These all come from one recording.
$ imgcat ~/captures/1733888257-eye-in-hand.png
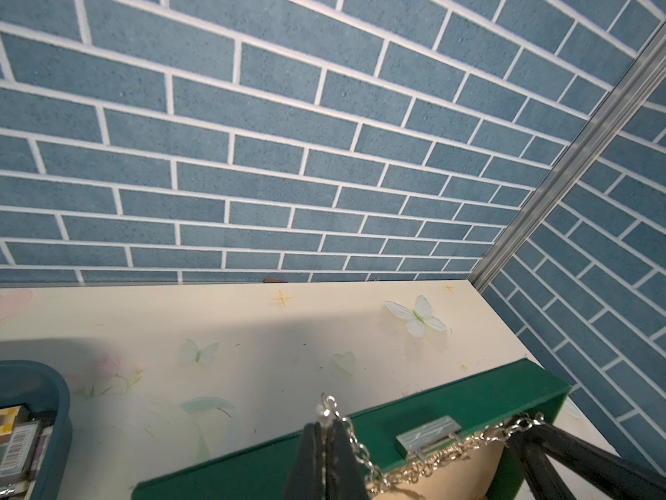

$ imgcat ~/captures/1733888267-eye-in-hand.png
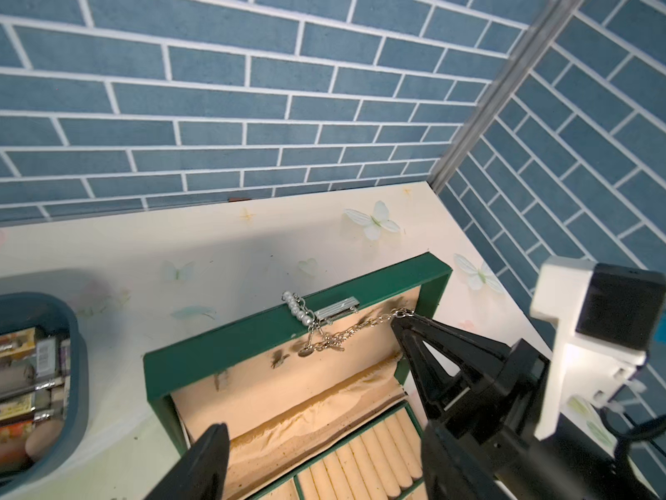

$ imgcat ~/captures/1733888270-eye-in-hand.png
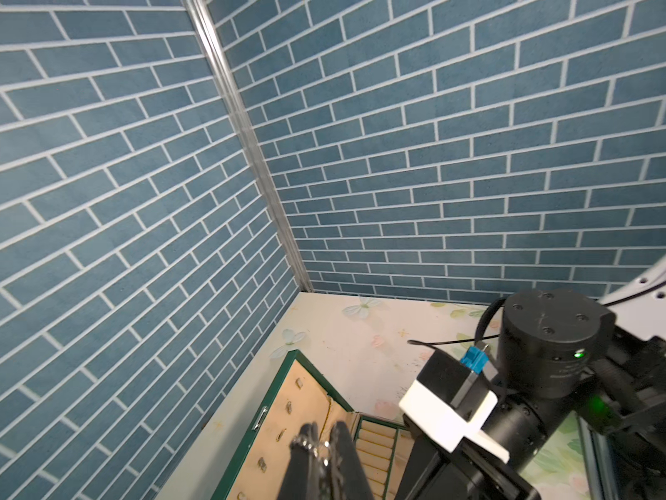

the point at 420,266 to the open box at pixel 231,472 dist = 617 millimeters
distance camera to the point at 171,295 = 590 millimeters
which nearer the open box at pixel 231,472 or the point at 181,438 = the open box at pixel 231,472
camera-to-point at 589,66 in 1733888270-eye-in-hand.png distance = 463 millimeters
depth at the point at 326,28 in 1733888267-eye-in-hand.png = 361 millimeters
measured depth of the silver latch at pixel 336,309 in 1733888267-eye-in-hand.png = 188 millimeters
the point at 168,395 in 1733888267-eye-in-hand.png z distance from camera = 153 millimeters
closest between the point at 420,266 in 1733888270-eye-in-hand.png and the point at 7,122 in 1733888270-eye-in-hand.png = the point at 7,122 in 1733888270-eye-in-hand.png
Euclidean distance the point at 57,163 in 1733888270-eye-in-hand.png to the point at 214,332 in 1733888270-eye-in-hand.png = 433 millimeters
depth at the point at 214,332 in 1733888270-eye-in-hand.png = 688 millimeters
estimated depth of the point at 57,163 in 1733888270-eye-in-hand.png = 433 millimeters
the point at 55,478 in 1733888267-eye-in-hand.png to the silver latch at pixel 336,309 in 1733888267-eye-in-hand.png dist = 312 millimeters
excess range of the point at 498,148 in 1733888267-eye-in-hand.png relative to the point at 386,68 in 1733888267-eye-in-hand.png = 155 millimeters
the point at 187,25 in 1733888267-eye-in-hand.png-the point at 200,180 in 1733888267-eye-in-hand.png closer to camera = the point at 187,25 in 1733888267-eye-in-hand.png
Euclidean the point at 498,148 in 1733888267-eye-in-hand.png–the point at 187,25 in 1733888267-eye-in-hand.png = 572 millimeters
